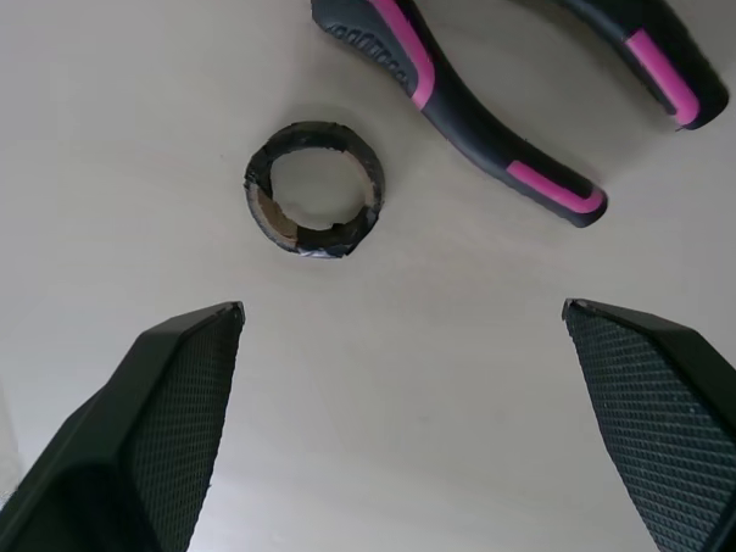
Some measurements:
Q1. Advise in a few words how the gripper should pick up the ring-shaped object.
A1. Grip gently across its outer sides

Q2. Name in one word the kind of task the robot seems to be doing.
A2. Grasping

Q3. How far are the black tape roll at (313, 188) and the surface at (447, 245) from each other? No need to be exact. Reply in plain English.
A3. The surface at (447, 245) lies at a distance from the black tape roll at (313, 188) of about 5 centimetres.

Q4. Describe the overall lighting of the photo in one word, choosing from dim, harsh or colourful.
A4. Dim

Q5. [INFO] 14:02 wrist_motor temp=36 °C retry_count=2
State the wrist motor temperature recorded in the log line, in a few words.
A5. 36 °C

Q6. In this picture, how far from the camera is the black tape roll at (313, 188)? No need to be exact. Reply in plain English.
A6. The distance from the camera to the black tape roll at (313, 188) is 15 centimetres.

